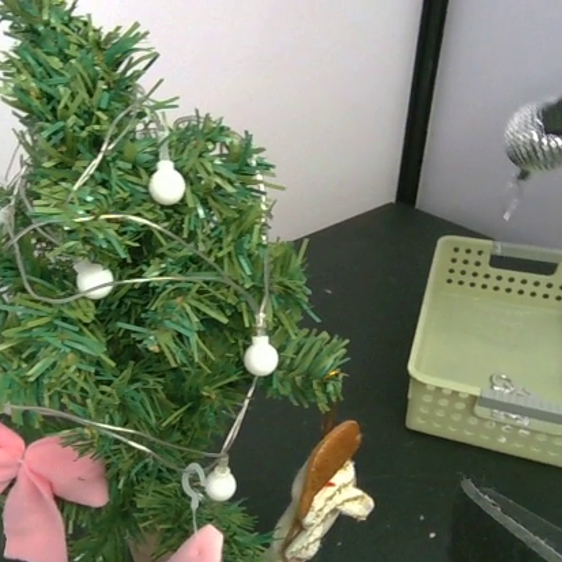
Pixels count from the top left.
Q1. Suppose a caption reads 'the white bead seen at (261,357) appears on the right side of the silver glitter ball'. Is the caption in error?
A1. Yes.

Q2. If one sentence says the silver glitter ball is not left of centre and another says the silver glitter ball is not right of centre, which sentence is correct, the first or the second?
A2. The first.

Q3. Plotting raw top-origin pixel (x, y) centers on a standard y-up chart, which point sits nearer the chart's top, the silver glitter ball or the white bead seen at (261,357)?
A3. The white bead.

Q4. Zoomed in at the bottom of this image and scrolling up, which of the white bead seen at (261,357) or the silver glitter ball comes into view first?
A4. The white bead.

